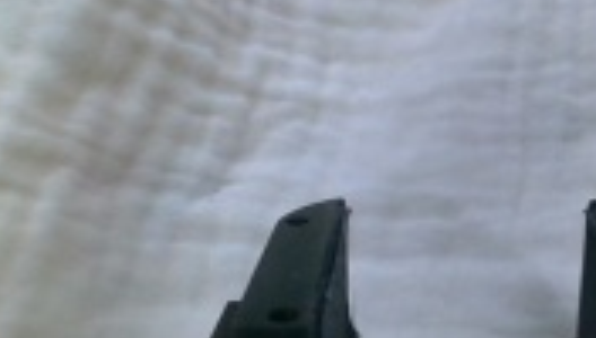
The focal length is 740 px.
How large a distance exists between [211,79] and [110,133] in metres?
0.027

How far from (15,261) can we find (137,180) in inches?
0.97

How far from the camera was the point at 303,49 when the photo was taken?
0.164m

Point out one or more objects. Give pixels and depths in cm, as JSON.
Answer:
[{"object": "cloth", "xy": [245, 65], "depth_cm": 15.9}]

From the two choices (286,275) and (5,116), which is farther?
(5,116)

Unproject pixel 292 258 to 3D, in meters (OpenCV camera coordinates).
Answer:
(0.000, 0.010, 0.085)

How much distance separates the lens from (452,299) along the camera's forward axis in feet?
0.420

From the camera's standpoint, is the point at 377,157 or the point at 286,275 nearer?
the point at 286,275

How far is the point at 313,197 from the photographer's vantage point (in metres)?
0.139

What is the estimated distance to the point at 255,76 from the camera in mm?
159

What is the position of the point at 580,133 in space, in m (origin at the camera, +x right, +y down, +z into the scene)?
(0.052, -0.007, 0.130)

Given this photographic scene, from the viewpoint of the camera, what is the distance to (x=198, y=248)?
0.443 ft

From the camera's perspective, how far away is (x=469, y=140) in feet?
0.443

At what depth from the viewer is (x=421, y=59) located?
0.156m

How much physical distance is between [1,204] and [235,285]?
3.9 centimetres

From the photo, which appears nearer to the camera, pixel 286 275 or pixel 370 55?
pixel 286 275

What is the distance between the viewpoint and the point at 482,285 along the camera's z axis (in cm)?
11.9

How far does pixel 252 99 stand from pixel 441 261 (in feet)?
0.184
